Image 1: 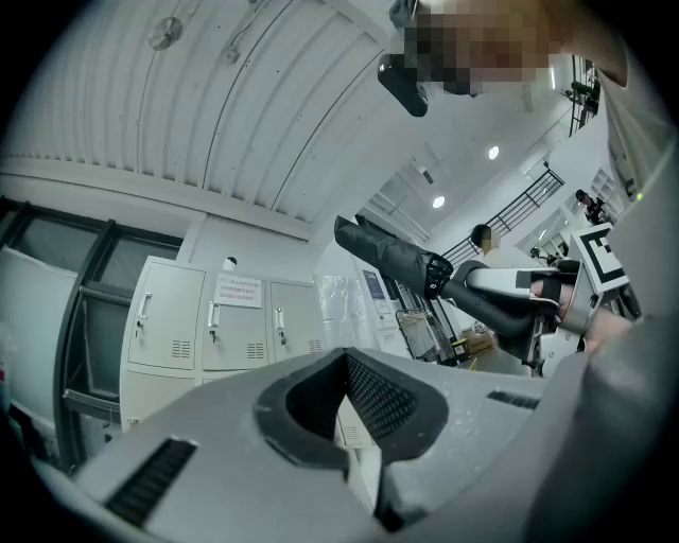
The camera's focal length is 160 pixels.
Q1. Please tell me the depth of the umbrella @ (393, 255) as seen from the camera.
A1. 22.3cm

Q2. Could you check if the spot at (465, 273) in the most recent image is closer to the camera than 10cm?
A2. No

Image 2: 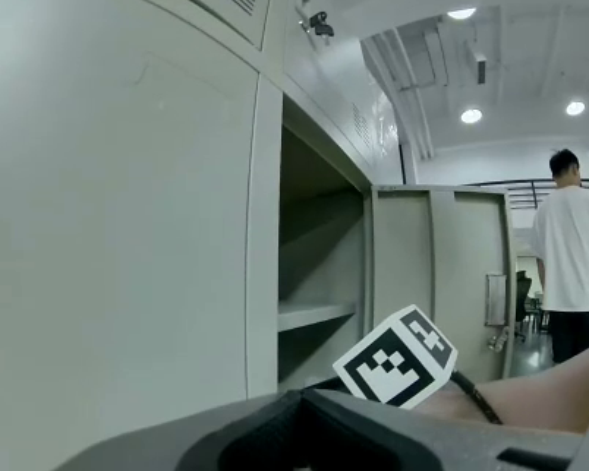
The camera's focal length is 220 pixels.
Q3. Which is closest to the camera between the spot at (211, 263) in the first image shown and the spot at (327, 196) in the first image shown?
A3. The spot at (211, 263) in the first image shown

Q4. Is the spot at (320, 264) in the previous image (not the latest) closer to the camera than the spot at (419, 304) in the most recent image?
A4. No

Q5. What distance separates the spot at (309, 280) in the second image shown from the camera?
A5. 48.5cm

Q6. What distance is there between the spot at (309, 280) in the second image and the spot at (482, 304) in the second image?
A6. 34.7cm

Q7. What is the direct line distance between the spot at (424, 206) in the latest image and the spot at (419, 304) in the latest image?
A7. 17.2cm

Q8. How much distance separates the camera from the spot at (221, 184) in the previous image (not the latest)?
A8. 118.1cm

